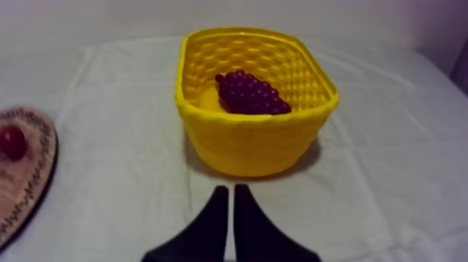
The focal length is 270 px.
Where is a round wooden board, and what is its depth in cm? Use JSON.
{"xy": [26, 173], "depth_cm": 28.8}
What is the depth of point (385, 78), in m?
0.516
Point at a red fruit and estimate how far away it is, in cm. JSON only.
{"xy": [13, 145], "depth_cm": 28.9}
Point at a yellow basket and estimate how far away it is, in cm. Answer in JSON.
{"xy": [249, 145], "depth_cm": 26.4}
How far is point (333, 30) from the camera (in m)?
0.627
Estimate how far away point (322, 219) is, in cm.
28.2
